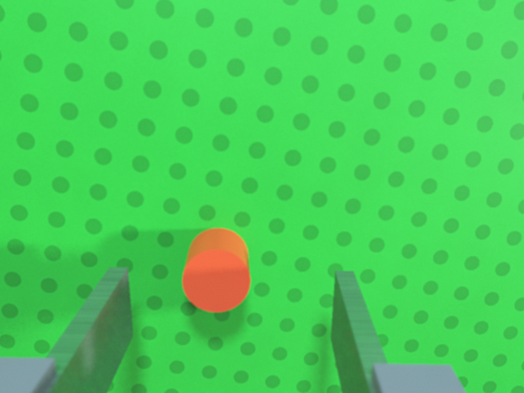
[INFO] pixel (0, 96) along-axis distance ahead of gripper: 2.3 centimeters
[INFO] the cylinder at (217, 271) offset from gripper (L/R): left 0.5 centimeters
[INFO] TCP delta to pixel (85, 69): left 4.6 centimeters, then up 6.8 centimeters, then forward 2.5 centimeters
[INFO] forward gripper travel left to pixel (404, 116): 3.2 centimeters
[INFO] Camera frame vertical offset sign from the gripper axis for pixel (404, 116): up
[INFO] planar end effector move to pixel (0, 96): left 7.3 centimeters, then up 6.0 centimeters
